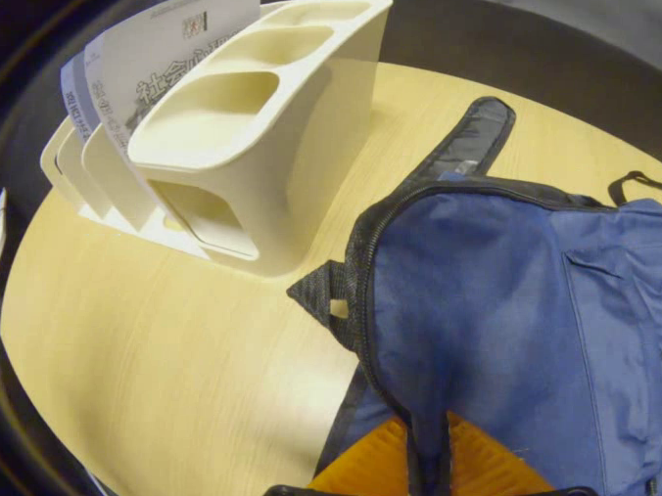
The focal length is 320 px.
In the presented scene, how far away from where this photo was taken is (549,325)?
0.543 ft

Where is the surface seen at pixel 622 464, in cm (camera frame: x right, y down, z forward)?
(17.8, 16.6, 8.8)

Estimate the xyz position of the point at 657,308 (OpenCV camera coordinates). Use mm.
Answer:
(255, 49, 143)

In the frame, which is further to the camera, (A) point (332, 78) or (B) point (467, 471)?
(A) point (332, 78)

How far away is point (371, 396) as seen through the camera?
0.174 meters

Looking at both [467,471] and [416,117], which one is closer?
[467,471]

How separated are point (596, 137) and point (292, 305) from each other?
50.3 cm

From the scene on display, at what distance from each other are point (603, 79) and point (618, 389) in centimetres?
47.3

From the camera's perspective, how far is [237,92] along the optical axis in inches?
6.88

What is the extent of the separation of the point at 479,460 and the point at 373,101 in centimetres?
43.4

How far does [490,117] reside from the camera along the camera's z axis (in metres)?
0.345

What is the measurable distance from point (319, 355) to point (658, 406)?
0.264 metres

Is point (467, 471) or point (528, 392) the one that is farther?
point (528, 392)

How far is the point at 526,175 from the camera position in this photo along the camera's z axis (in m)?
0.288

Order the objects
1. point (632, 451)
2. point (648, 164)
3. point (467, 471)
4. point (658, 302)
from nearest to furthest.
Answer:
point (467, 471) < point (632, 451) < point (658, 302) < point (648, 164)

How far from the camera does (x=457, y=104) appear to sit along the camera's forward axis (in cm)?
37.1

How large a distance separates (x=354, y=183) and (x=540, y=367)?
0.238 m

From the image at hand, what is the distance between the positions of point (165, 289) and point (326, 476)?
0.231 meters

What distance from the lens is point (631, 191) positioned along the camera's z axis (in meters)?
0.267

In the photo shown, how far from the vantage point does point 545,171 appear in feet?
0.954

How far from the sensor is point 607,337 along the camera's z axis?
14.8 centimetres

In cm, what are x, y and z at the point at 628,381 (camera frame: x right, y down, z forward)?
(19.7, 10.4, 12.3)

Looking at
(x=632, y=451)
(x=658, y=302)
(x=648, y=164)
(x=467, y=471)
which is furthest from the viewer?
(x=648, y=164)
